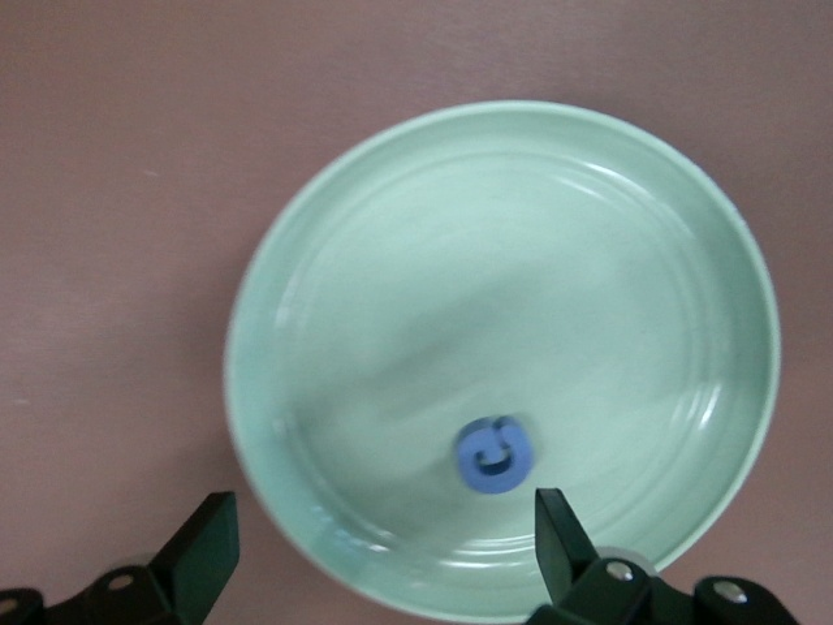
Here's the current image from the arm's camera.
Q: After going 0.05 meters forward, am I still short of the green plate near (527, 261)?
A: nope
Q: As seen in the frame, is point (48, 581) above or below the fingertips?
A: below
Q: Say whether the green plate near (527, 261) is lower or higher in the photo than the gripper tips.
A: higher
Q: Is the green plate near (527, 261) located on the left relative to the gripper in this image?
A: nope
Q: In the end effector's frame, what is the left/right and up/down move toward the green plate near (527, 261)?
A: right: 0.052 meters, then up: 0.076 meters
